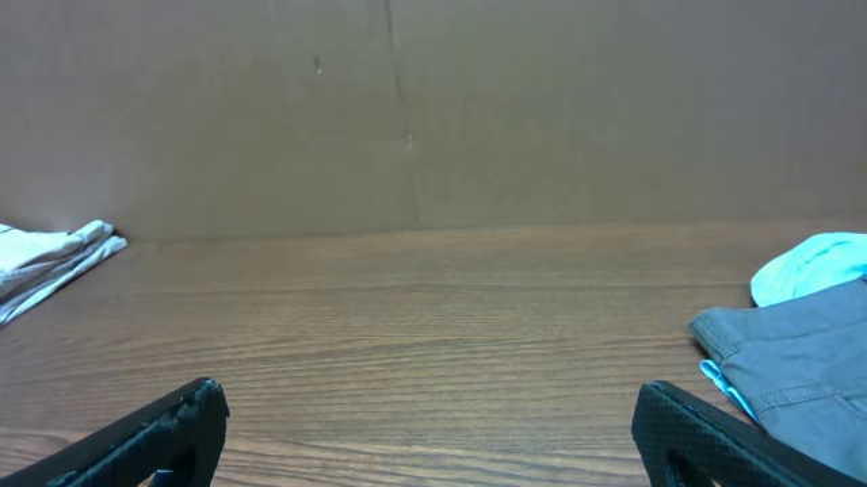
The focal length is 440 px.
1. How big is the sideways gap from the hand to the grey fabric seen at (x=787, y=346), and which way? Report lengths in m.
Right: 0.264 m.
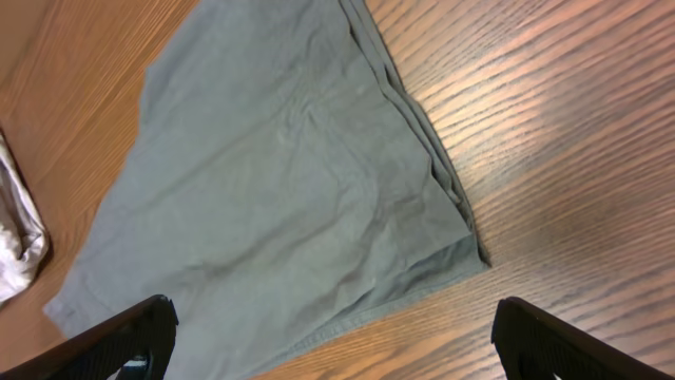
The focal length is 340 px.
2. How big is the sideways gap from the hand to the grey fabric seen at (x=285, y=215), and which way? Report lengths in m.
Left: 0.045 m.
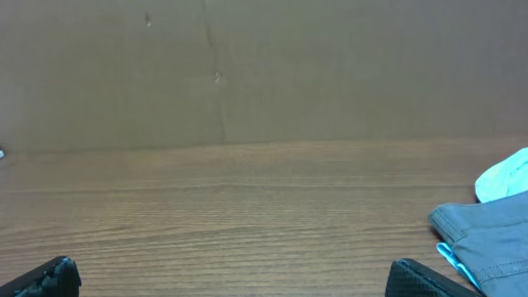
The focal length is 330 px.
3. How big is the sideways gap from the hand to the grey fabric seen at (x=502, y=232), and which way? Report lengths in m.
Right: 0.264 m.
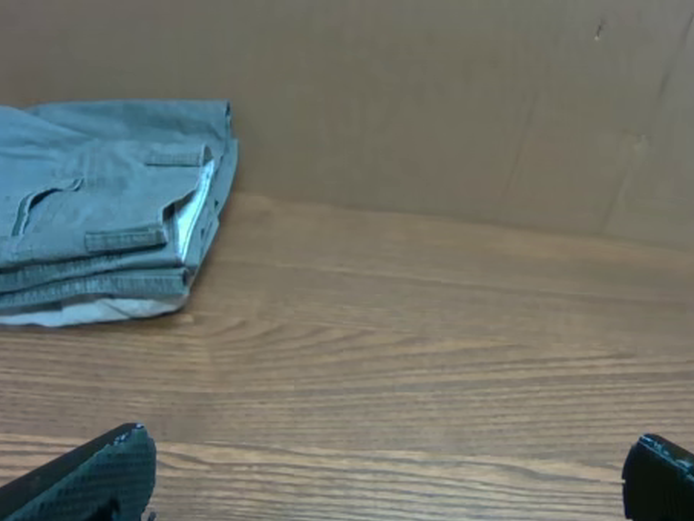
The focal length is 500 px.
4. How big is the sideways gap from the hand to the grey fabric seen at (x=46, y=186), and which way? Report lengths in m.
Left: 0.266 m.
